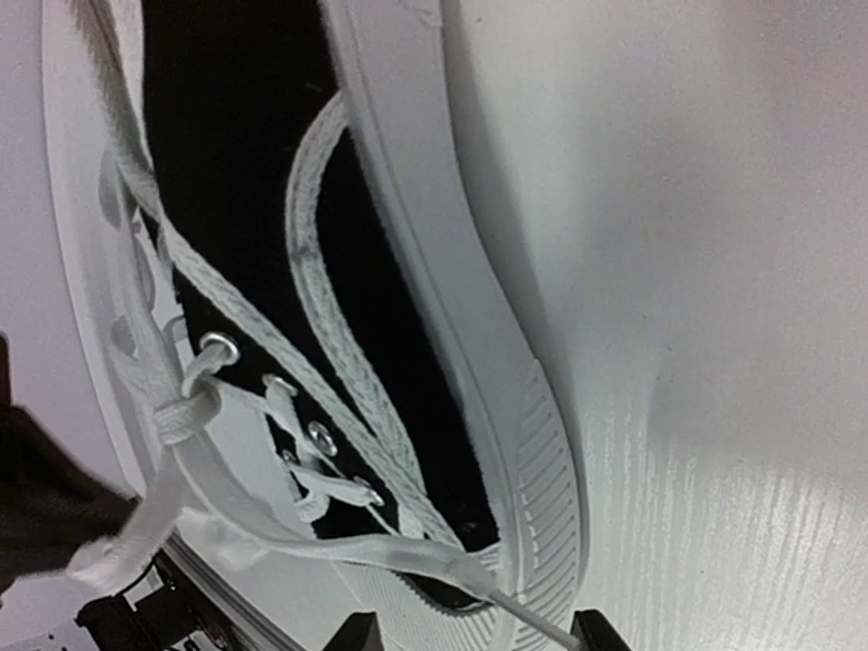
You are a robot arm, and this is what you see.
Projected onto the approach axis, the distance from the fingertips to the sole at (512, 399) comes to 3.9 centimetres.
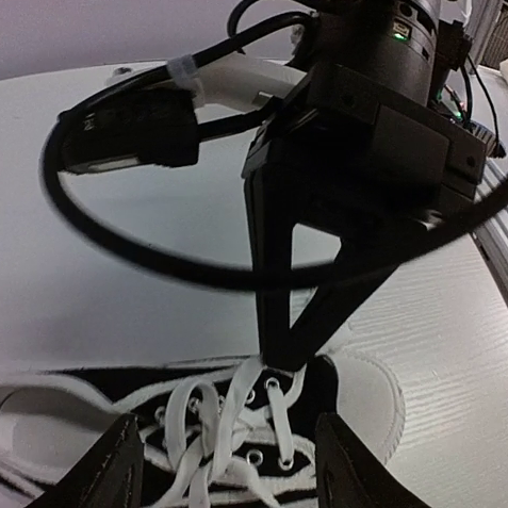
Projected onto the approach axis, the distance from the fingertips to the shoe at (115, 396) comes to 4.0 centimetres.
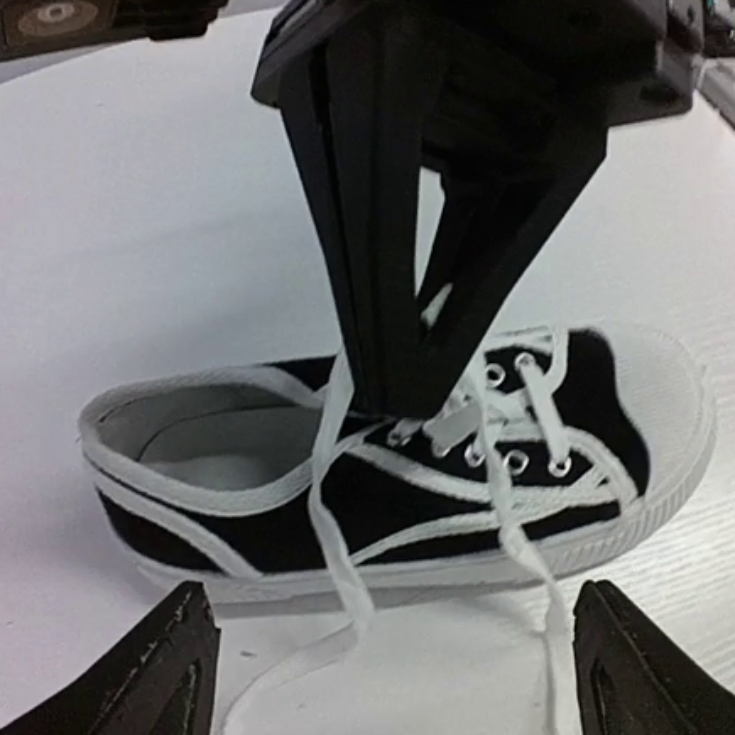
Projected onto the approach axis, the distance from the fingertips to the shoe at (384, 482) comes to 7.4 centimetres.
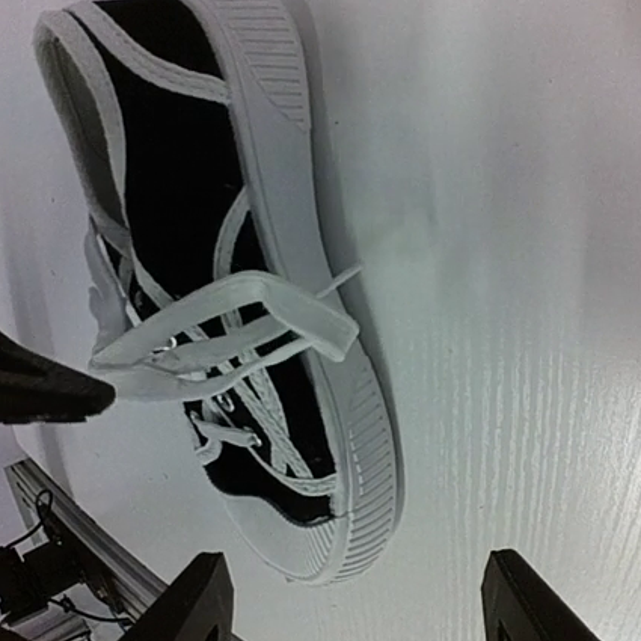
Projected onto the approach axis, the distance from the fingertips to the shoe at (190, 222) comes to 8.3 centimetres.
